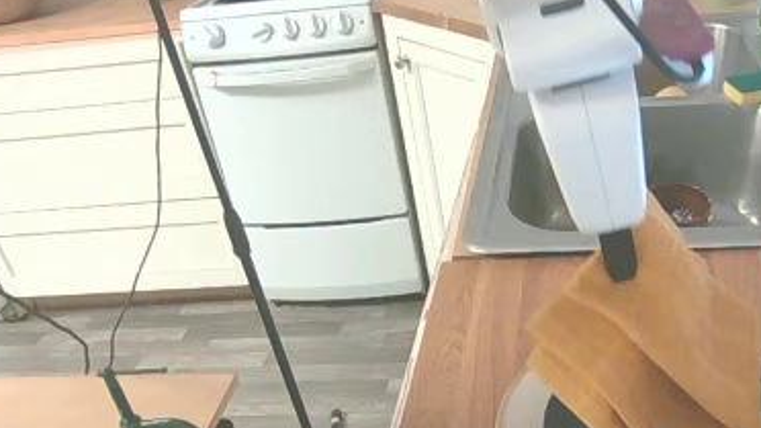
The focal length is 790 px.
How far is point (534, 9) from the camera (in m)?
0.389
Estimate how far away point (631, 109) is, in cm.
37.5
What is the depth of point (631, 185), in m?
0.392
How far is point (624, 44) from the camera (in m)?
0.365
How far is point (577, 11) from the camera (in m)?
0.379
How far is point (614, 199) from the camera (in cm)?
39.6
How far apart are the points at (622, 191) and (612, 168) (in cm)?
1.3
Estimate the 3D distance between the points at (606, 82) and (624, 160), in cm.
3.8
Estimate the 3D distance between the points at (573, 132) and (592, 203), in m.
0.039
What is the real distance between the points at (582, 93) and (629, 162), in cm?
4.1
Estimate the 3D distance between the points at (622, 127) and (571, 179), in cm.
3.5
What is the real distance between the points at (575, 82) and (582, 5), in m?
0.037
